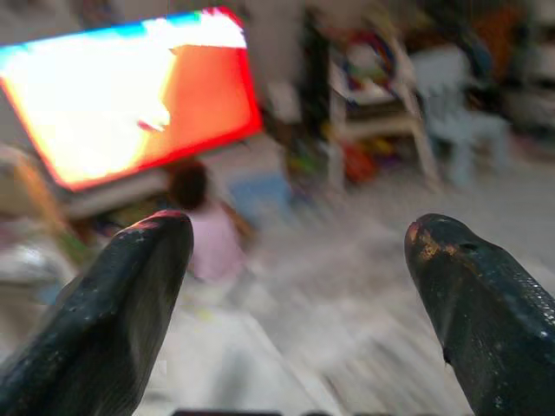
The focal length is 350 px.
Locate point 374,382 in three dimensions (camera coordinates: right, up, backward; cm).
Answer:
(25.1, -47.2, -94.6)

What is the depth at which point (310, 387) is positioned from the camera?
96.8 cm

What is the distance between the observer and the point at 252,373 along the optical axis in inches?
40.81

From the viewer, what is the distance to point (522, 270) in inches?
2.74

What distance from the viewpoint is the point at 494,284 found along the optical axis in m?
0.064

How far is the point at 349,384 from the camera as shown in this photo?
0.954m

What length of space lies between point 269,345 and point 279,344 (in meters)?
0.033

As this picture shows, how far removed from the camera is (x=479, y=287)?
67 mm

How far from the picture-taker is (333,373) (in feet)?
3.245

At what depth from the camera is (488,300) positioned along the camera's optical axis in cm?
6.5

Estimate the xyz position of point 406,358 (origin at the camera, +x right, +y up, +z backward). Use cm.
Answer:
(35.1, -42.4, -98.5)

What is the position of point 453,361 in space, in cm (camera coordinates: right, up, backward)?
(4.0, -3.6, -8.3)

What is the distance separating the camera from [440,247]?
0.082 metres
